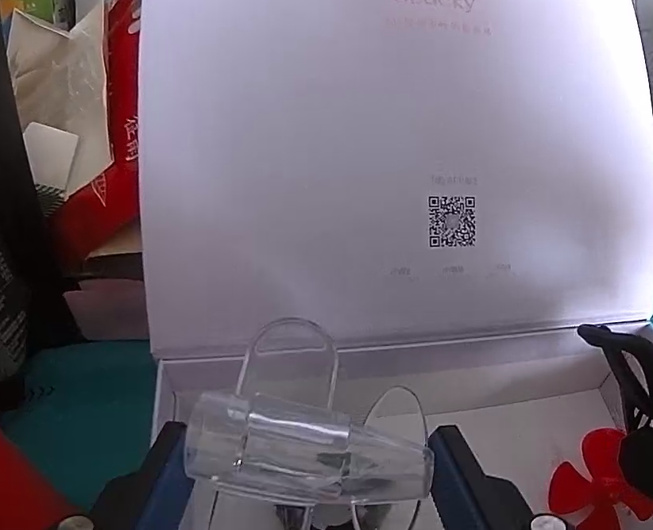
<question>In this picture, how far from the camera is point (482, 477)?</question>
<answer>Roughly 8.9 cm</answer>
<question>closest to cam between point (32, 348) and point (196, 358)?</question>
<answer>Point (196, 358)</answer>
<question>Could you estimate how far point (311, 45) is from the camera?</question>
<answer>Roughly 16.2 cm</answer>
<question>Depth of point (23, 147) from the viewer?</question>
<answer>Roughly 16.8 cm</answer>
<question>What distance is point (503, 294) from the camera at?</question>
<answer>Roughly 18.0 cm</answer>
